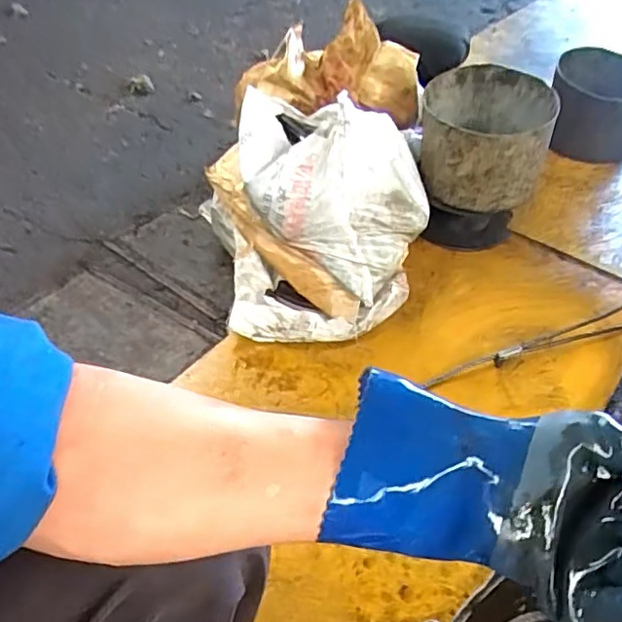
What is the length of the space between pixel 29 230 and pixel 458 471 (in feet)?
4.316

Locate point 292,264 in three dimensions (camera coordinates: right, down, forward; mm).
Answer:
(-31, -87, 1202)

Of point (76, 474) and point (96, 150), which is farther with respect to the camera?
point (96, 150)

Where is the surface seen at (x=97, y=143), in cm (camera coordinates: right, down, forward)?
(-52.8, -40.9, 162.9)

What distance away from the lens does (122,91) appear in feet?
5.768

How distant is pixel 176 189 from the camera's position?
1.518 meters

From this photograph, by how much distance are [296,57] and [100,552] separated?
1.186 meters

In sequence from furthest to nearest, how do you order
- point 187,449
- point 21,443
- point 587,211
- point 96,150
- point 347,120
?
point 96,150 → point 587,211 → point 347,120 → point 187,449 → point 21,443

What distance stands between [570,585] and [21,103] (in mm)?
1795

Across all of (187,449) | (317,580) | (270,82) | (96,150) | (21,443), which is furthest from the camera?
(96,150)

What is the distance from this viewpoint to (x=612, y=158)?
5.025 feet

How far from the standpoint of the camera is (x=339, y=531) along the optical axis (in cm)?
31.7

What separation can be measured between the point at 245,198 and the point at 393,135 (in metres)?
0.323

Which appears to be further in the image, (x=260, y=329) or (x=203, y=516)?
(x=260, y=329)

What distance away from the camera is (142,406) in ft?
1.073

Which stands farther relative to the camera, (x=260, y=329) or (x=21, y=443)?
(x=260, y=329)

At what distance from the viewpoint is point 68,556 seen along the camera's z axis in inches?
12.22

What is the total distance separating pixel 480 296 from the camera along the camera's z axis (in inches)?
48.92

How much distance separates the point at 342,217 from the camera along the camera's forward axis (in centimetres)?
118.3

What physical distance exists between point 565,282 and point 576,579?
1.080 meters

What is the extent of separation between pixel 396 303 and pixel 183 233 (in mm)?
525

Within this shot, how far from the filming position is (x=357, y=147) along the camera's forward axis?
3.802 feet

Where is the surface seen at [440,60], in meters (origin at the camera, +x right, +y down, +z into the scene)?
(0.352, -0.651, 1.624)
